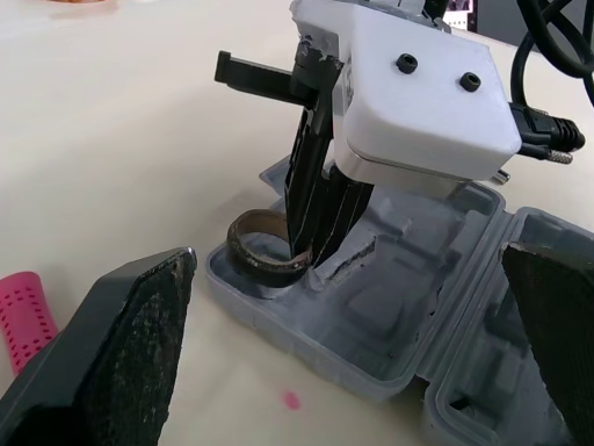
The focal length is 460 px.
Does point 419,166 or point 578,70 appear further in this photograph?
point 578,70

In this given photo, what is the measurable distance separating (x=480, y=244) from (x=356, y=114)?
202 mm

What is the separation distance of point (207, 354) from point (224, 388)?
0.74 inches

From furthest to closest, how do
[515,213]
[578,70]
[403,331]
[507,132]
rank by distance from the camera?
[515,213] → [403,331] → [578,70] → [507,132]

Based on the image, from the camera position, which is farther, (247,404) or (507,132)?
(247,404)

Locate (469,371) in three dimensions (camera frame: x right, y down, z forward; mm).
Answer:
(82, 70, 216)

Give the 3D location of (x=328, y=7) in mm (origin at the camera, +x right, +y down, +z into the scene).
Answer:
(11, -71, 149)

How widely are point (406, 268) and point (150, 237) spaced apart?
14.9 cm

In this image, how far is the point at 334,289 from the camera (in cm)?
24.5

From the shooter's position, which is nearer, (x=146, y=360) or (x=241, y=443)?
(x=146, y=360)

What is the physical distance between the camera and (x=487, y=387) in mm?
212

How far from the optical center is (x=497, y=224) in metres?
0.292

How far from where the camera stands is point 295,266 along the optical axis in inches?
8.36

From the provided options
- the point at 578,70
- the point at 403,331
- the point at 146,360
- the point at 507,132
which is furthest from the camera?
the point at 403,331

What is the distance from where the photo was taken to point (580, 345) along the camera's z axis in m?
0.073

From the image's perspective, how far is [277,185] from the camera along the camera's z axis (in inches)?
11.33

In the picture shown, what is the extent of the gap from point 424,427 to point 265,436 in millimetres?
66

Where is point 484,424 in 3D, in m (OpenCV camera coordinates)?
(0.082, 0.088, 0.200)

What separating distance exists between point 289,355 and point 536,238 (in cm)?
19.3

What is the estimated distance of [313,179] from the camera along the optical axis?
0.191 meters

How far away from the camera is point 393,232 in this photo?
289mm

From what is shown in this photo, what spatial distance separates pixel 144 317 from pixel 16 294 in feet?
0.579

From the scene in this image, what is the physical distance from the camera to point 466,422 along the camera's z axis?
0.611 ft
